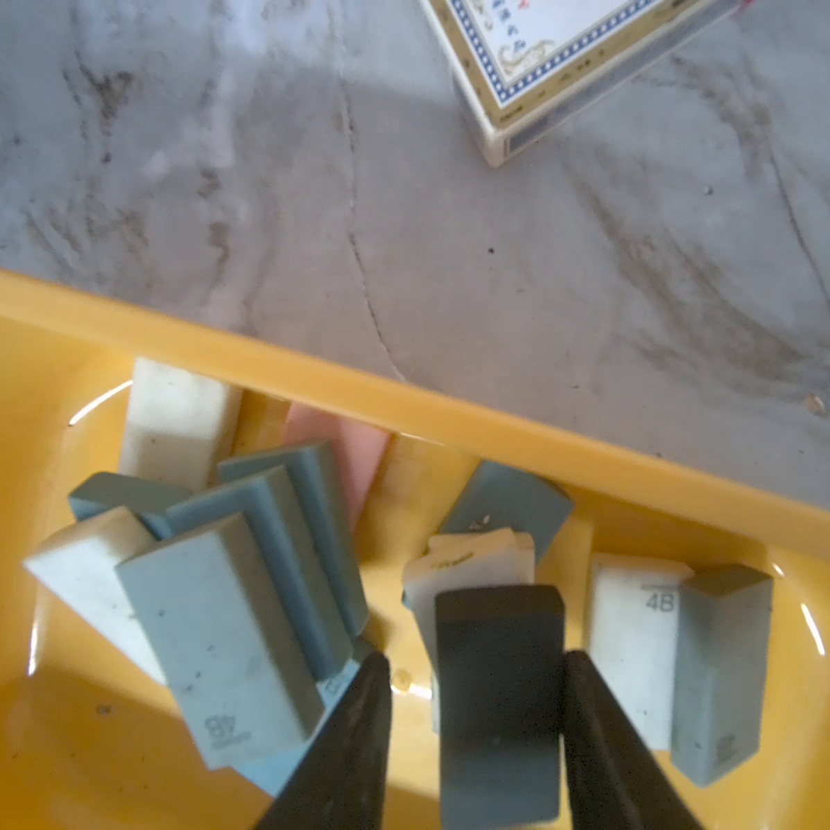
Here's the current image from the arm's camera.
[request] Distance between end-effector fingertips and the dark grey rectangular rubber block at (499, 703)?
[reply] Roughly 0.008 metres.
